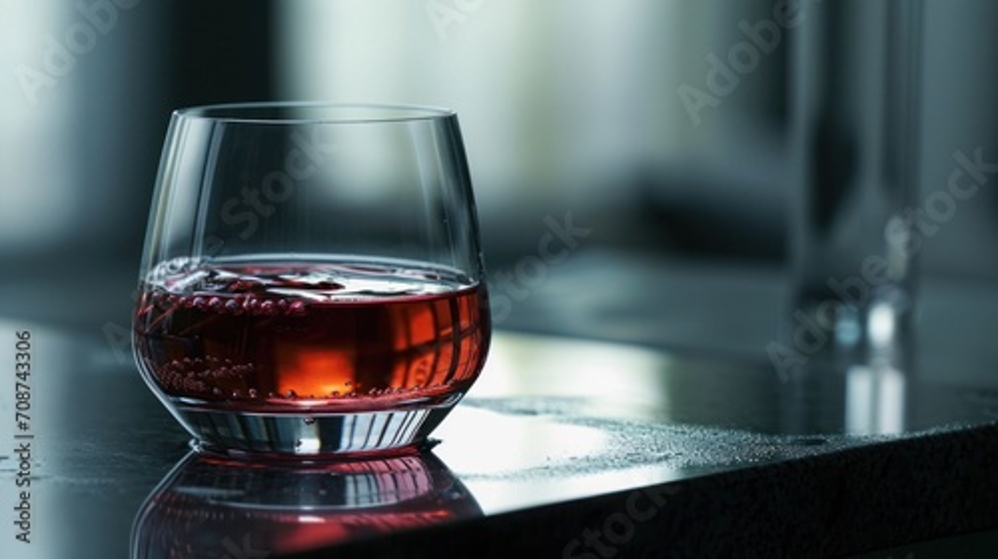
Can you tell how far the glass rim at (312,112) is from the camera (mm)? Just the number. 841
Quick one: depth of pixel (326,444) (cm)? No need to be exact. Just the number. 80
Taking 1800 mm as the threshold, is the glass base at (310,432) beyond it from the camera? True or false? false
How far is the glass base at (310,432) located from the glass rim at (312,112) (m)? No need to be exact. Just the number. 0.09
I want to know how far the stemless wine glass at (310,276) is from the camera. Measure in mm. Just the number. 808
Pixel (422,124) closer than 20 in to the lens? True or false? false
